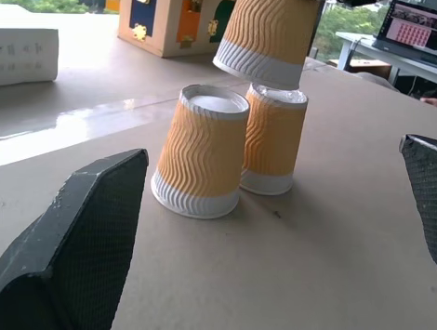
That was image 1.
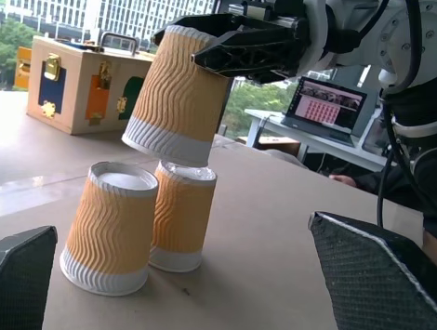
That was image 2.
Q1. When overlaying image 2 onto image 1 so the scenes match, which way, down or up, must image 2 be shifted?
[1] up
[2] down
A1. [1] up

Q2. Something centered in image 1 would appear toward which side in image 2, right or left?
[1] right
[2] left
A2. [2] left

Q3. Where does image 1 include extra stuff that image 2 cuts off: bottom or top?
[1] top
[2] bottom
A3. [2] bottom

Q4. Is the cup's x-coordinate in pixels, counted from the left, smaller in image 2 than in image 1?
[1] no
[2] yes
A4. [2] yes

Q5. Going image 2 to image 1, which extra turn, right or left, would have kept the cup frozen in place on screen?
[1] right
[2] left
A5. [1] right

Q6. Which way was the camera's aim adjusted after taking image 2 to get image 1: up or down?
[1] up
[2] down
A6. [2] down

